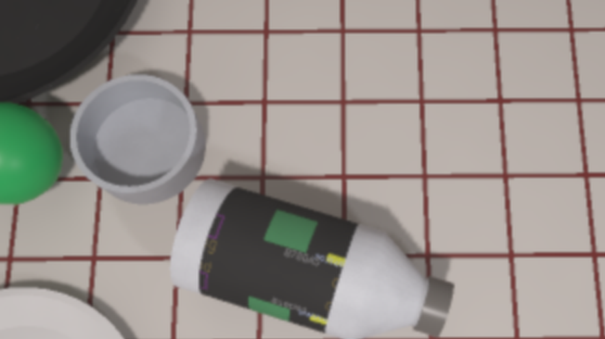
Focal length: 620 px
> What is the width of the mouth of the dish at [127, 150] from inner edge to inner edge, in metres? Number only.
0.06
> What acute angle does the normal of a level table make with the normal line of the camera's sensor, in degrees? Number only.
19
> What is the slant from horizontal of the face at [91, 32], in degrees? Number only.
27
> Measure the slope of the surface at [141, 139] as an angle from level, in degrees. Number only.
0
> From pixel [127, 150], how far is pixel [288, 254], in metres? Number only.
0.14
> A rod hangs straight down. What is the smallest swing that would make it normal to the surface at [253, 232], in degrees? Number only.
9
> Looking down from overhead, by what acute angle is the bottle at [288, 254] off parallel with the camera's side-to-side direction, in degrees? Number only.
18
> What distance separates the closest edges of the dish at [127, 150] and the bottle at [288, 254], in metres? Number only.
0.02
